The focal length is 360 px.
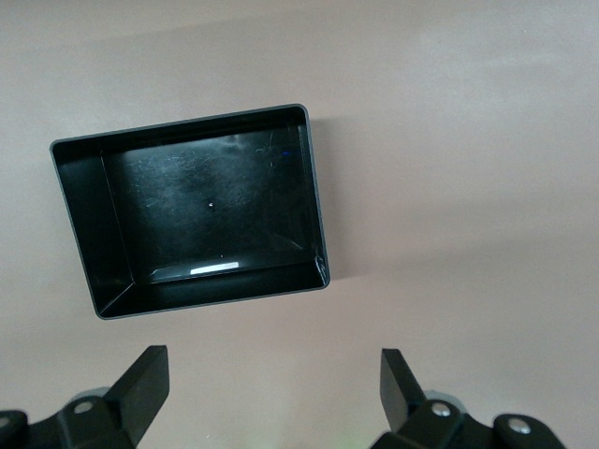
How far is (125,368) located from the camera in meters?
0.61

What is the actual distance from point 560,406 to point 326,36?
742 mm

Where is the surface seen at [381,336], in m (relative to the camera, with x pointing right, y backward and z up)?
(0.133, -0.607, -0.185)

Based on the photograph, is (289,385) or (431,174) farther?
(289,385)

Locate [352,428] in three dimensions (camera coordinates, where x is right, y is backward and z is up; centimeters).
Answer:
(9.1, -64.5, -36.4)

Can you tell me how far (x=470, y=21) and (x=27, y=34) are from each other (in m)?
0.62

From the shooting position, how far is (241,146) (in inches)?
20.72

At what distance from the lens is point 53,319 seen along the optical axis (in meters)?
0.59

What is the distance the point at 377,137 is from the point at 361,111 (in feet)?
0.15

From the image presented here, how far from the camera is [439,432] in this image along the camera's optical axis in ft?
0.31

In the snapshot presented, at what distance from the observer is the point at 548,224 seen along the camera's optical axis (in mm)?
572

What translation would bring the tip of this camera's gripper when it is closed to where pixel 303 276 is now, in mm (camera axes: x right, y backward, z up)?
(13, -350, -12)

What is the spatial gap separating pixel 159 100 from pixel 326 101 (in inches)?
9.52

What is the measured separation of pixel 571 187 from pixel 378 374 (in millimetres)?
434

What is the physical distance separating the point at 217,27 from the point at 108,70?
16.9 cm

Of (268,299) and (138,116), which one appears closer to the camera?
(138,116)

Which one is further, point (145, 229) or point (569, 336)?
point (569, 336)

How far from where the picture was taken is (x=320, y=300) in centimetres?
59.2

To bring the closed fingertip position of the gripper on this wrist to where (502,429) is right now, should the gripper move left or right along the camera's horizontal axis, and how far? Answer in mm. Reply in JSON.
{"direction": "right", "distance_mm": 64}

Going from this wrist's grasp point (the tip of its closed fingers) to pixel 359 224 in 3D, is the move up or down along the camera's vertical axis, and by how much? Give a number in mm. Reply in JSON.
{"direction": "up", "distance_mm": 61}

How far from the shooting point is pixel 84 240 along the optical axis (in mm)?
459

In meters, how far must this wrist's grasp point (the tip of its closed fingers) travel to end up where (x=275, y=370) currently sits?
0.49

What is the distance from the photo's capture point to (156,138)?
20.01 inches

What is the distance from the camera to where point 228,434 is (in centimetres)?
64.2

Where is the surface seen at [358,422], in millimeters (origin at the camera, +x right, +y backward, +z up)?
(102, -642, -351)
